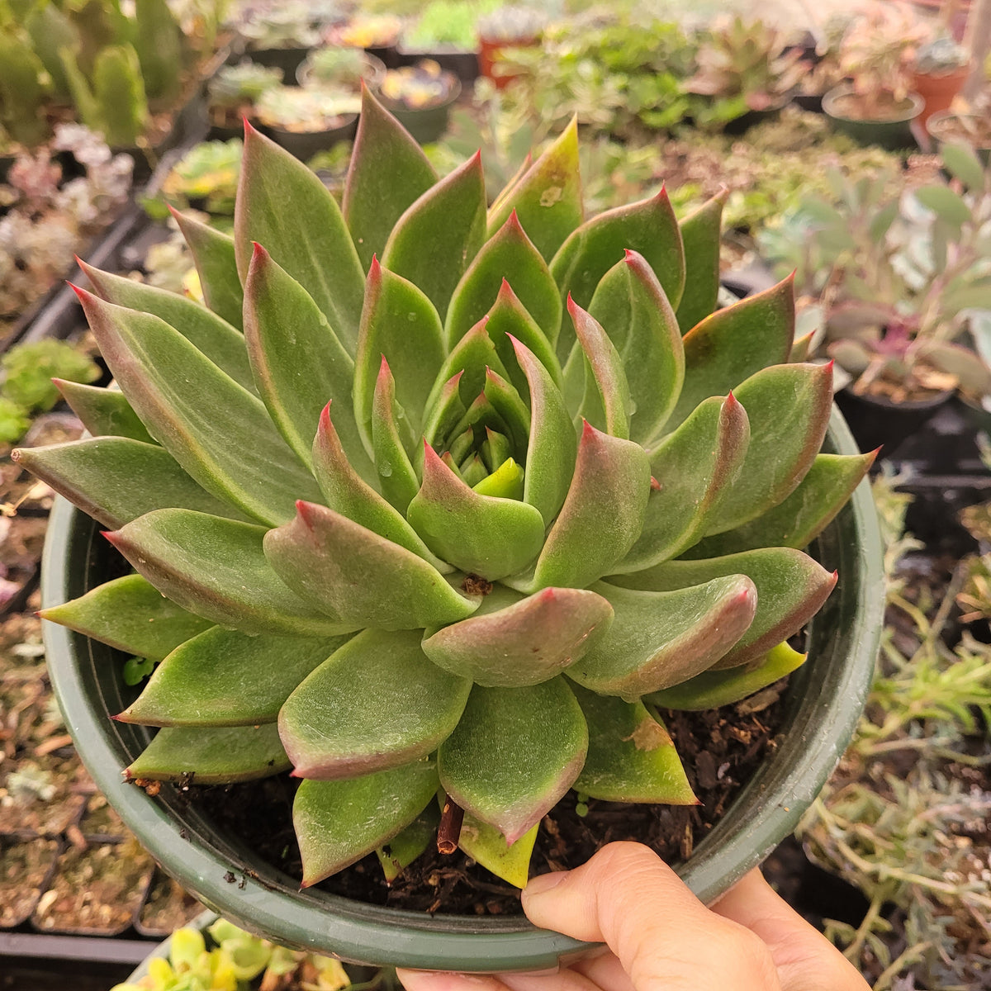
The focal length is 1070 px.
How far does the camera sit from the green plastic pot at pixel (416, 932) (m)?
0.223 m.
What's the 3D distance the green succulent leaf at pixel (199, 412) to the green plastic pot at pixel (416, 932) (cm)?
12.7 cm.
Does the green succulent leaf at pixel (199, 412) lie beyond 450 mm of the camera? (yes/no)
No.
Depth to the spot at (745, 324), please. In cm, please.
27.0 cm.
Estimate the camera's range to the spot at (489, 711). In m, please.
0.239 m.
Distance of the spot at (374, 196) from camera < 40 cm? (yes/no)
Yes.
